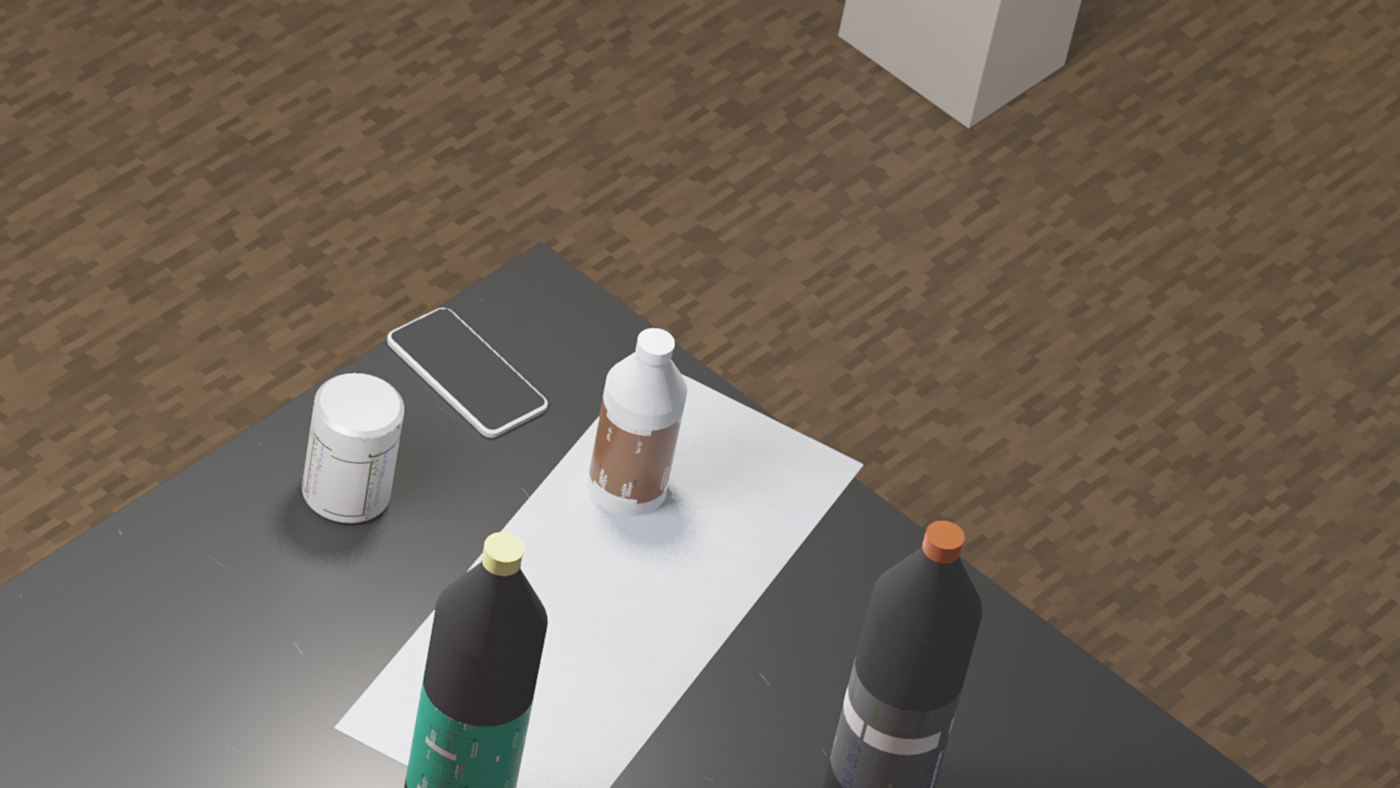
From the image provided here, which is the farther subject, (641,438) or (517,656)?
(641,438)

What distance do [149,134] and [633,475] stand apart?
1339 millimetres

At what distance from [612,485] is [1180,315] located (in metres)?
1.355

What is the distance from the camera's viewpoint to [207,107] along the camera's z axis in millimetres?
5905

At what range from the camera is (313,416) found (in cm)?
460.6

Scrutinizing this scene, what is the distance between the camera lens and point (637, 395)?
4624 millimetres

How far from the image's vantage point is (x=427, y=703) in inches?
170.37

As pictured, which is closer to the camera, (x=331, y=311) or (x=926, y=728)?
(x=926, y=728)

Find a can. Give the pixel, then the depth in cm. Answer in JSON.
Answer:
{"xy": [352, 448], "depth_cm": 458.9}

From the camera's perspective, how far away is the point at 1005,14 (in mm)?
5960

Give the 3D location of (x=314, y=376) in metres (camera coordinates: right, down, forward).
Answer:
(-0.389, -0.018, 5.646)

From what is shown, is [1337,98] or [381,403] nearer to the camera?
[381,403]

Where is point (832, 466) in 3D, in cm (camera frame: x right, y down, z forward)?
(11.3, 6.2, 479.0)

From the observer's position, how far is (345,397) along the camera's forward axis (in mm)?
4605

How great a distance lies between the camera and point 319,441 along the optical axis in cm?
460.4

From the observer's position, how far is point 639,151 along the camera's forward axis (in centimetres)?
595.8

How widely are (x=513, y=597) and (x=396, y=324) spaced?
58.93 inches

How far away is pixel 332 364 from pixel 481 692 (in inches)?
55.82
